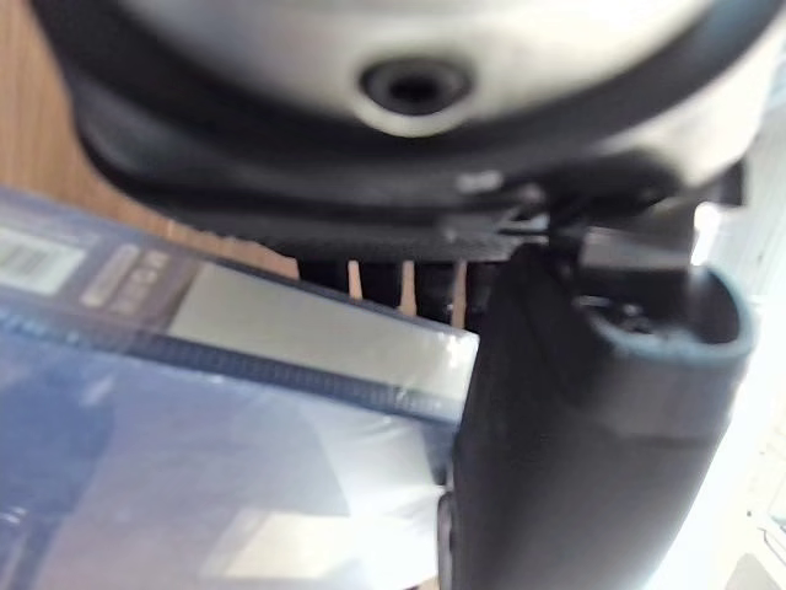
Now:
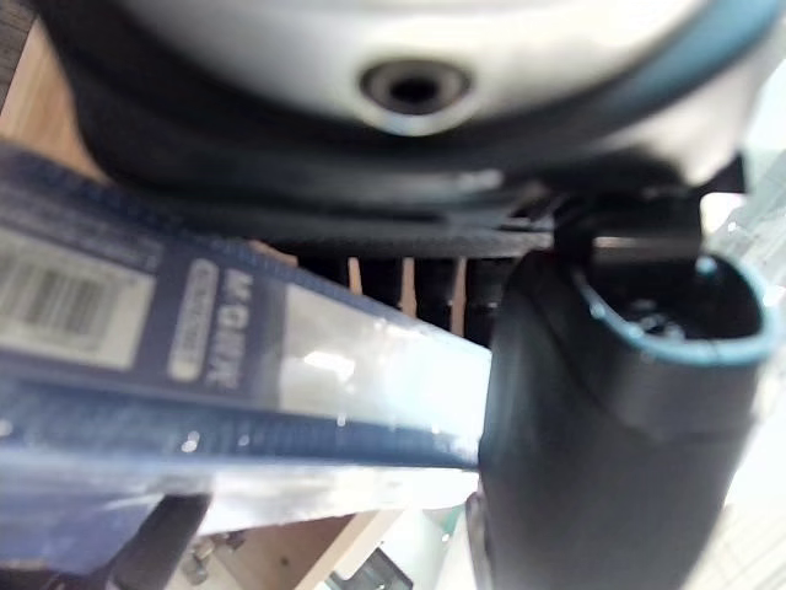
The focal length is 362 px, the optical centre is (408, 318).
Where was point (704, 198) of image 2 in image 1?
on the gripper
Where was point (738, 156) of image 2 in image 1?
on the gripper
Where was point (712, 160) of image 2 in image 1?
on the gripper
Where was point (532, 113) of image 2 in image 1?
on the gripper
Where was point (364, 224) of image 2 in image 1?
on the gripper
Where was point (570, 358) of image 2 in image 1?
on the gripper
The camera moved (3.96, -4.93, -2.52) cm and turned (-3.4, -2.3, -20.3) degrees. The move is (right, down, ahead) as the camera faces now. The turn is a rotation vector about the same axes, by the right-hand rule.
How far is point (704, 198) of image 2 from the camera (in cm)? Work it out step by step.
Match in image 1: it moves with the camera, so can't triangulate
Depth by eye ≈ 5.3 cm
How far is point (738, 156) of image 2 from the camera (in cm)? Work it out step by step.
Match in image 1: it moves with the camera, so can't triangulate
Depth by eye ≈ 5.2 cm
